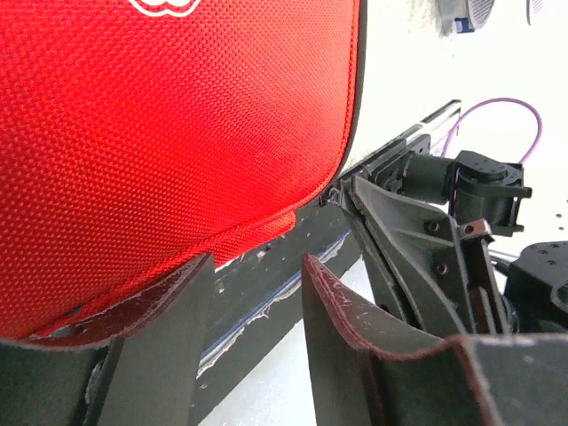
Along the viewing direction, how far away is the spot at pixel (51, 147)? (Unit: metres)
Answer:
About 0.081 m.
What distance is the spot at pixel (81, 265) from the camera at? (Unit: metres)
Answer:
Roughly 0.095 m.
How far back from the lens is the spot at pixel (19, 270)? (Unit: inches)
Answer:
That's 3.3 in.
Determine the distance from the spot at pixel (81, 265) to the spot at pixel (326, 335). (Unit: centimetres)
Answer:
Estimated: 6.4 cm.
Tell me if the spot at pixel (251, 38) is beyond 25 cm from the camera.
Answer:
No.
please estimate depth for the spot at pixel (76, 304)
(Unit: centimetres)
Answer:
I'd estimate 9.9 cm.
